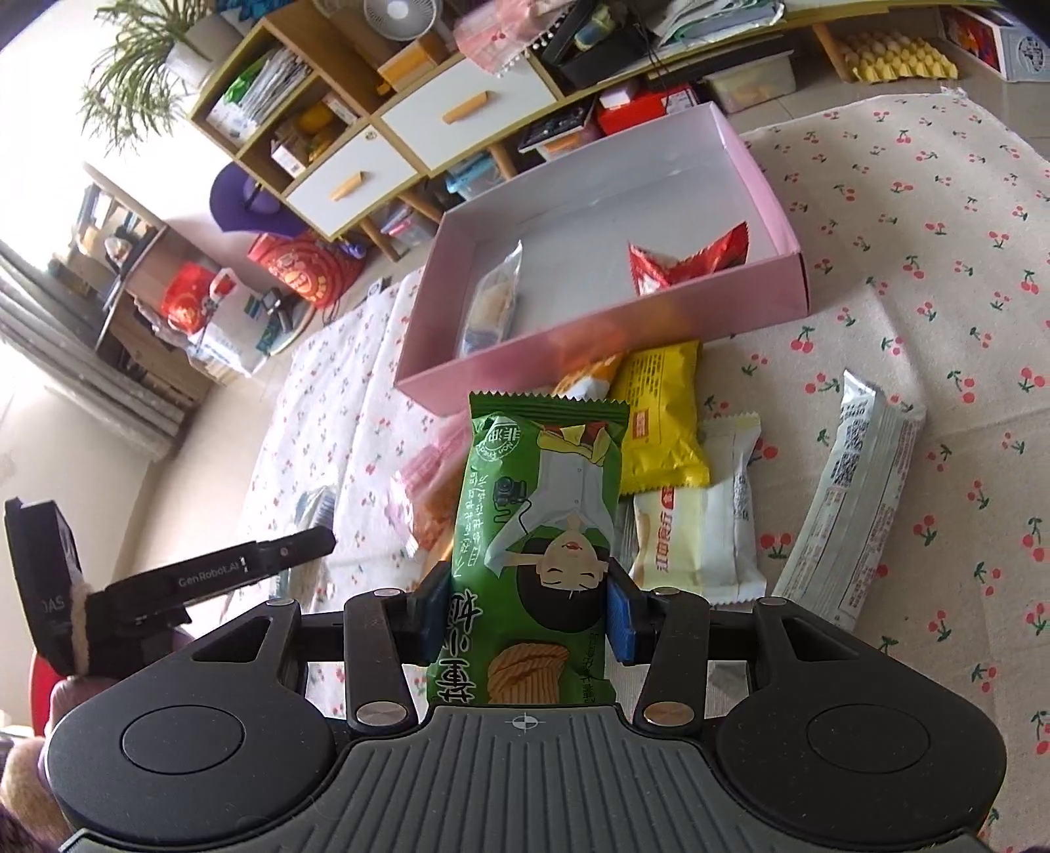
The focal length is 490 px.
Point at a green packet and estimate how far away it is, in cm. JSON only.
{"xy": [541, 481], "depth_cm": 12.3}
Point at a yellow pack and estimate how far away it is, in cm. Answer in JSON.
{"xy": [654, 380], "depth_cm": 22.5}
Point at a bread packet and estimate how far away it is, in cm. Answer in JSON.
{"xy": [694, 534], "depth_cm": 19.1}
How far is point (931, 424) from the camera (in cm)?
16.0
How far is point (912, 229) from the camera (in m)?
0.196
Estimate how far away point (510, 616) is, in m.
0.109
